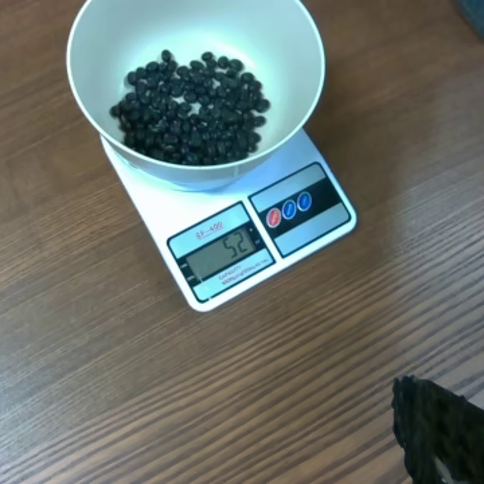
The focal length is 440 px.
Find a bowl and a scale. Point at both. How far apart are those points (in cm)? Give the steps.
Bowl: pixel (260, 32), depth ~ 33.4 cm
Scale: pixel (238, 230), depth ~ 33.6 cm
Gap across the image ~ 15.3 cm
Depth gap = 33.6 - 33.4 = 0.2 cm
Straight-line distance = sqrt(gap across the image**2 + depth gap**2) = sqrt(15.3**2 + 0.2**2) = 15.3 cm
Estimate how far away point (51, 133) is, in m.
0.372
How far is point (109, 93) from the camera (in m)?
0.328
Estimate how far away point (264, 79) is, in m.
0.350
